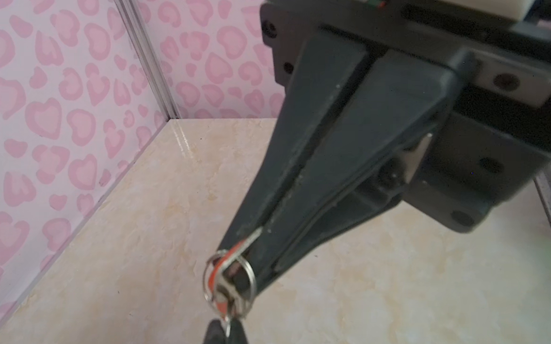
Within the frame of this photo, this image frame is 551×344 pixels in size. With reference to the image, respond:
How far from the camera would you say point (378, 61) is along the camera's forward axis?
9.8cm

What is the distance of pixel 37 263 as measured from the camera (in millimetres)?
524

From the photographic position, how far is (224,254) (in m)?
0.10

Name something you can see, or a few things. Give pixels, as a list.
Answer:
- small wire clip [228,327]

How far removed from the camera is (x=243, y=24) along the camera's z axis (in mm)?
662

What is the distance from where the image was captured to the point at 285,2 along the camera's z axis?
4.52 inches

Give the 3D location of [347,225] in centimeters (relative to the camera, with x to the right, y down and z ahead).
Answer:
(2.6, 1.9, 12.7)

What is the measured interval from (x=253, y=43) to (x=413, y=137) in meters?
0.65

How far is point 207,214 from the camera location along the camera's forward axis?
0.54 meters

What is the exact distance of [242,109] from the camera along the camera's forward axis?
804 millimetres

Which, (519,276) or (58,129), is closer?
(519,276)

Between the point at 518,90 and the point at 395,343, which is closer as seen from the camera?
the point at 518,90

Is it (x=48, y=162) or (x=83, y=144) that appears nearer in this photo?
(x=48, y=162)

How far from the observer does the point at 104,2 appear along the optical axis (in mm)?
624

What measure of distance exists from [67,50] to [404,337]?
68.8cm

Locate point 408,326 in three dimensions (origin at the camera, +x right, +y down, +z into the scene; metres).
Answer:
(0.138, 0.155, 0.380)

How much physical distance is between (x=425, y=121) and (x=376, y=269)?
1.208ft

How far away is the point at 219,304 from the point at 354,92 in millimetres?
75
